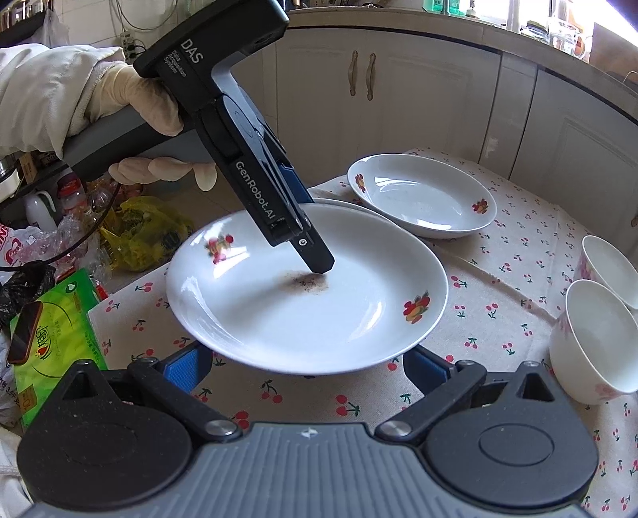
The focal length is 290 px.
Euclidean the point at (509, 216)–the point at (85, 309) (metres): 0.757
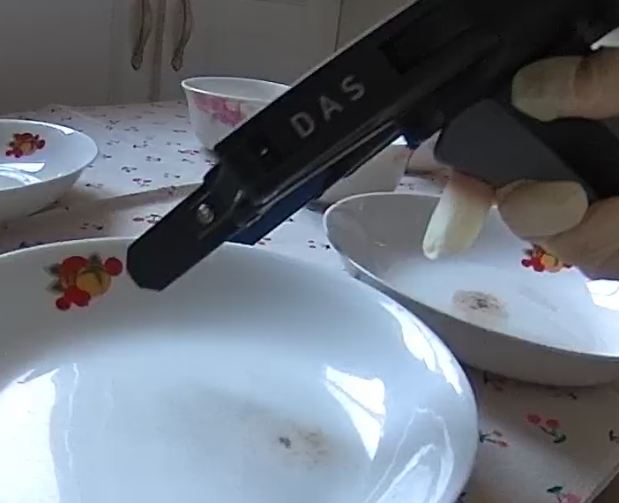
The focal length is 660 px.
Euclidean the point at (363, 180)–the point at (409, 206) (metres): 0.053
